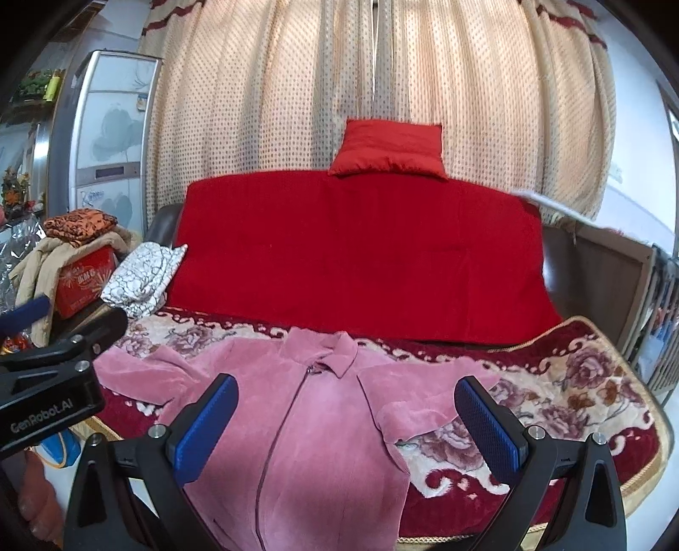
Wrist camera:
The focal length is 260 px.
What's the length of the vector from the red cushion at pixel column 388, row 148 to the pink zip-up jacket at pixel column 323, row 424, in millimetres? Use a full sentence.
The red cushion at pixel column 388, row 148 and the pink zip-up jacket at pixel column 323, row 424 sit about 888 millimetres from each other.
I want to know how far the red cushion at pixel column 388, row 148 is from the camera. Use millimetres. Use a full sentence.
The distance from the camera to the red cushion at pixel column 388, row 148 is 824 millimetres.
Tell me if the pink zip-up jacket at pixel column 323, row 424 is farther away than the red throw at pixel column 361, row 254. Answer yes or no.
No
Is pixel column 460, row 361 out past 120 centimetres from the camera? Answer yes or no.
No
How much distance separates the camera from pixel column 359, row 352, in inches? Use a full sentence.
The z-distance from the camera to pixel column 359, row 352 is 21.4 inches.
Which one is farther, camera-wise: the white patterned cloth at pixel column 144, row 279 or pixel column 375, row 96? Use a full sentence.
Of the white patterned cloth at pixel column 144, row 279 and pixel column 375, row 96, the camera is farther from pixel column 375, row 96.
